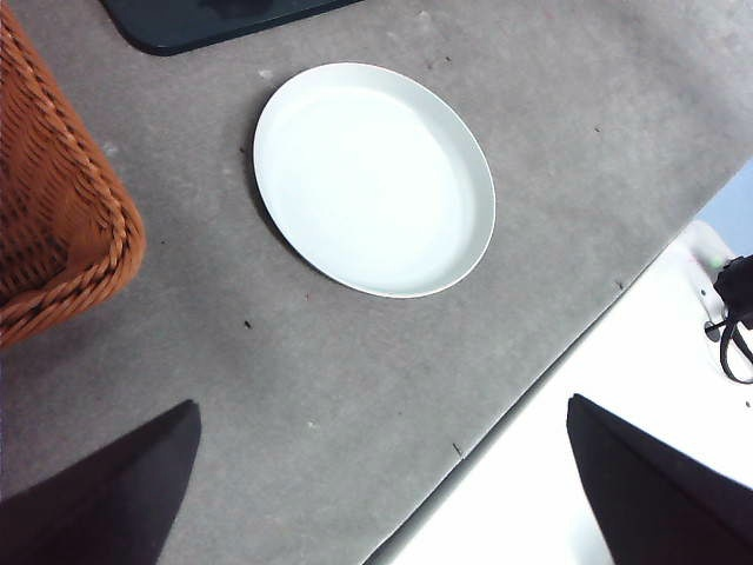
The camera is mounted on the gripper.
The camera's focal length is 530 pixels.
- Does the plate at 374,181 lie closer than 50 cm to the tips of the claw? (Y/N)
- Y
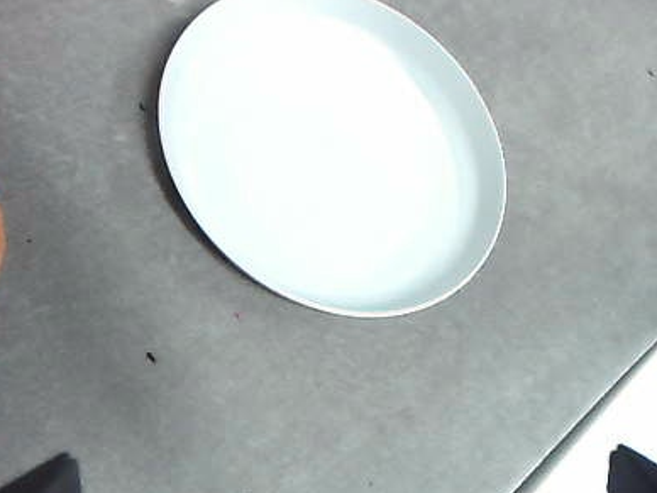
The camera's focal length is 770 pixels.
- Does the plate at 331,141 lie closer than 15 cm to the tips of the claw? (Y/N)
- N
